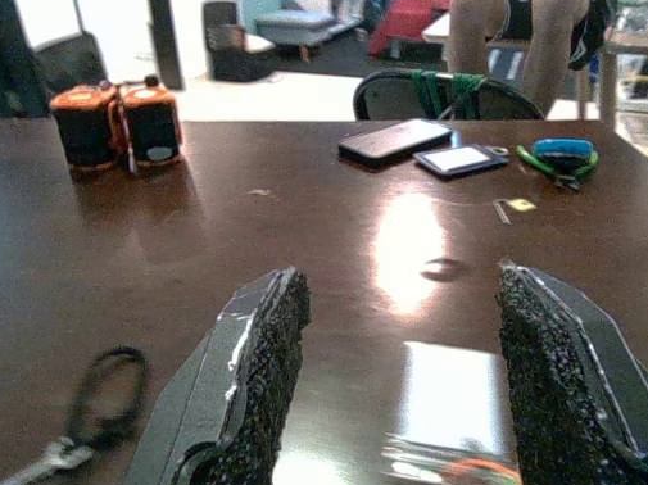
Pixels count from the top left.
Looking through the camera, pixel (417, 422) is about twelve inches away.
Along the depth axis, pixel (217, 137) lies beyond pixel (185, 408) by twenty-seven inches.
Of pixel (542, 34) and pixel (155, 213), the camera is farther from pixel (542, 34).
